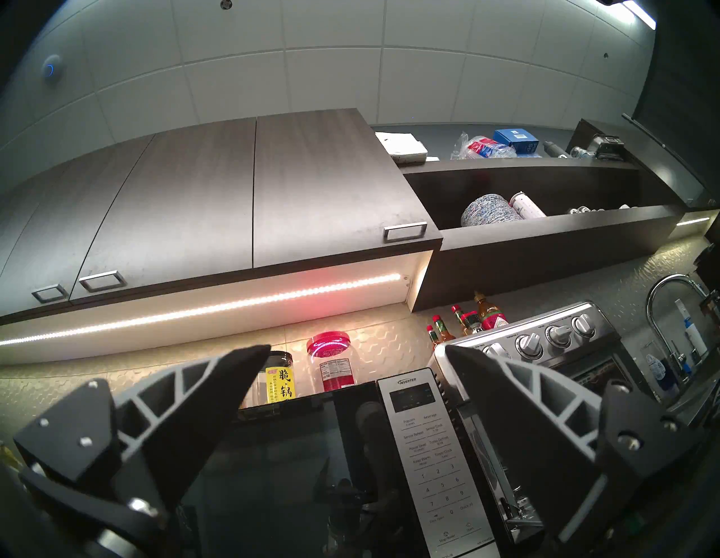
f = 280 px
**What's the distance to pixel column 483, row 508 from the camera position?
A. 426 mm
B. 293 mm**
B.

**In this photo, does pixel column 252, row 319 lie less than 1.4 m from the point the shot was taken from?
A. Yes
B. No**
A.

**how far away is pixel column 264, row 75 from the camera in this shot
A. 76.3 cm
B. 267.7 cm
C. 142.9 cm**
C.

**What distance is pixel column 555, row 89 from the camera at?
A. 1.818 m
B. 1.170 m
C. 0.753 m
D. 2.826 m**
A.

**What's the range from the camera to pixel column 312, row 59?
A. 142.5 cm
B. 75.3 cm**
A.

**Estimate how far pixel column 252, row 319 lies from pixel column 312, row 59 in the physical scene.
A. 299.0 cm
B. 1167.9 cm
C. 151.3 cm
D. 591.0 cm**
C.

